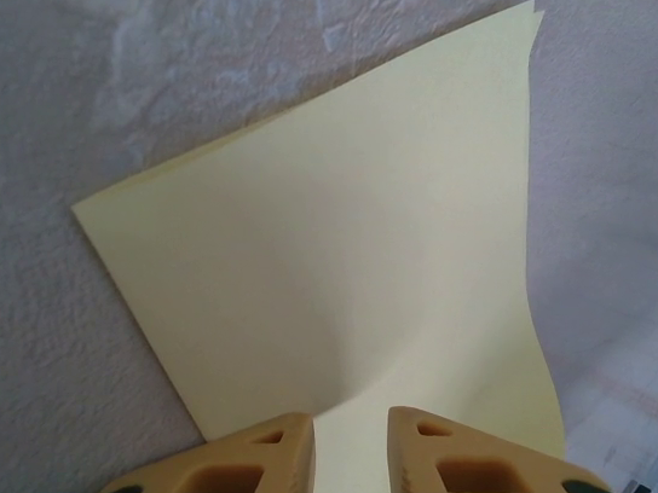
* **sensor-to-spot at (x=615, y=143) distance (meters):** 0.157
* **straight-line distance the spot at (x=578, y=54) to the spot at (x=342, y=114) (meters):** 0.084
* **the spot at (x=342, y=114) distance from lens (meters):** 0.077
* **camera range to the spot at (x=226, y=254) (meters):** 0.070
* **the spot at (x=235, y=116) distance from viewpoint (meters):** 0.065
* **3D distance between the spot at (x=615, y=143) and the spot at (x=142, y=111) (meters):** 0.157
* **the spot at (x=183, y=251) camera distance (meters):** 0.065
